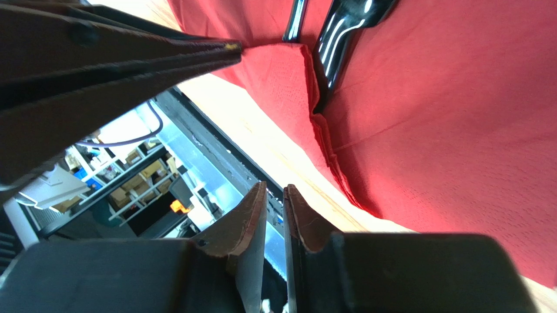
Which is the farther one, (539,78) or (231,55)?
(231,55)

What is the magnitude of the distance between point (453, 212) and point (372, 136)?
0.05 meters

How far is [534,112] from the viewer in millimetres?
76

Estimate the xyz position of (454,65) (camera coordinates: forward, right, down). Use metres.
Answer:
(0.084, 0.054, -0.027)

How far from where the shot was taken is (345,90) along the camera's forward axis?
12.6cm

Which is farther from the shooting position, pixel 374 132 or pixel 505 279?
pixel 374 132

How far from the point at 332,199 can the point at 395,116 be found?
11.5 cm

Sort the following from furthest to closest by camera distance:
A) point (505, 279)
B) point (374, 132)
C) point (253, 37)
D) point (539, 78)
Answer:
point (253, 37), point (374, 132), point (539, 78), point (505, 279)

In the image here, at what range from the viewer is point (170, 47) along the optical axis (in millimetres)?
123

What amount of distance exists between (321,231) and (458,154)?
0.205ft

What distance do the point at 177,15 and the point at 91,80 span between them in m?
0.13

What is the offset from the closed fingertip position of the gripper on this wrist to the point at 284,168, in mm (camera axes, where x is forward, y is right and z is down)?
(105, 9, -5)

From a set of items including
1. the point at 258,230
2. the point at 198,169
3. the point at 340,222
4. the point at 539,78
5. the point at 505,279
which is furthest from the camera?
the point at 198,169

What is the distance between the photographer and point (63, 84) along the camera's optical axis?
94 mm

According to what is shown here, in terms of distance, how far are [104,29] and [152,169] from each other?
4517 millimetres

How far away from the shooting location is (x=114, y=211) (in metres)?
4.19

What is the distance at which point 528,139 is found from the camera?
3.20 inches

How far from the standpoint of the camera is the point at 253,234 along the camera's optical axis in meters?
0.09

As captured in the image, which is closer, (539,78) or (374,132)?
(539,78)

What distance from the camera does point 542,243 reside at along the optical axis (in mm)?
100

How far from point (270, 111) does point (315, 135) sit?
3.8 centimetres

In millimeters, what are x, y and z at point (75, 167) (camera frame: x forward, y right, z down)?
(3963, -2839, 172)

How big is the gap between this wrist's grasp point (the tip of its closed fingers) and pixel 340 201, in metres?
0.08

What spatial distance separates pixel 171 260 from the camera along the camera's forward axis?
0.108 ft

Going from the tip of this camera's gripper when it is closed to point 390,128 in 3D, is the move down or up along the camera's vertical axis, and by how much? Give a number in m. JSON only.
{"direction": "up", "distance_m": 0.029}

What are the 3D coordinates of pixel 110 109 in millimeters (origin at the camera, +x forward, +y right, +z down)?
(110, -65, -18)

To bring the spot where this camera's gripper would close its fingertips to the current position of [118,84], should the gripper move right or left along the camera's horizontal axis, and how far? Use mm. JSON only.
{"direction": "left", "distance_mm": 61}
